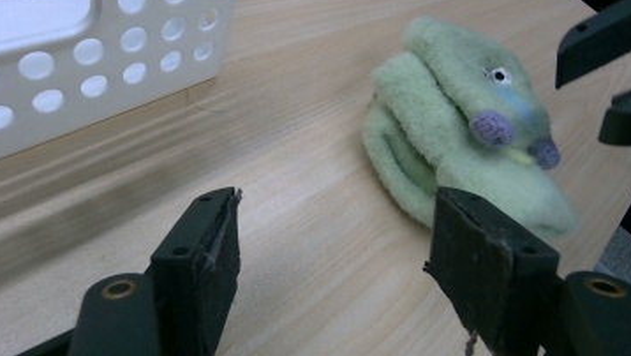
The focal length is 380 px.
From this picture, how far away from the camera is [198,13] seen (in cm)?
13.6

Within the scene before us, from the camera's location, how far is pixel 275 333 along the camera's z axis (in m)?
0.127

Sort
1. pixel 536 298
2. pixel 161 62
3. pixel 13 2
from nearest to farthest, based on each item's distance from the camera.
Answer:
pixel 536 298
pixel 161 62
pixel 13 2

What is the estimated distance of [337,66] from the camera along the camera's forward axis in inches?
8.54

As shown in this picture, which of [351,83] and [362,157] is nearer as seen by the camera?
[362,157]

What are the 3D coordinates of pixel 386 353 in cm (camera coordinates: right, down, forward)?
(2.6, 6.3, 13.7)

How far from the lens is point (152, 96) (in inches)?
6.09

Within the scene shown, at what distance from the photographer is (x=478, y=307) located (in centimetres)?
7.8

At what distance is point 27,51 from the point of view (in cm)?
10.2

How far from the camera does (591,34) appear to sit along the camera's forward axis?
14.0 centimetres

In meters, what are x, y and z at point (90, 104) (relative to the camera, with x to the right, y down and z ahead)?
(-0.080, -0.026, 0.135)

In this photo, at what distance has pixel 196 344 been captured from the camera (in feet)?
0.226

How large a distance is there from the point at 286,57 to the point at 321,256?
0.369 ft

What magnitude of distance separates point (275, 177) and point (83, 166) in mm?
72

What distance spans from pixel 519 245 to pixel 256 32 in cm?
18.1

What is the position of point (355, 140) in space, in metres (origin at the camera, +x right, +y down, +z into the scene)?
(0.019, -0.019, 0.190)

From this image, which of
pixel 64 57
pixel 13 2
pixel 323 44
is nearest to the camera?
pixel 64 57

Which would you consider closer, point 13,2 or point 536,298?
point 536,298

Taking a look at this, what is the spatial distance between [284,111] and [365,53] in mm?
78

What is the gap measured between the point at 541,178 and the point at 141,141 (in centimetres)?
16.0

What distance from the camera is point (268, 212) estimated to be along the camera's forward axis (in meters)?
0.152

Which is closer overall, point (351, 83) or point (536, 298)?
point (536, 298)

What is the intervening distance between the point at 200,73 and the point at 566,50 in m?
0.144
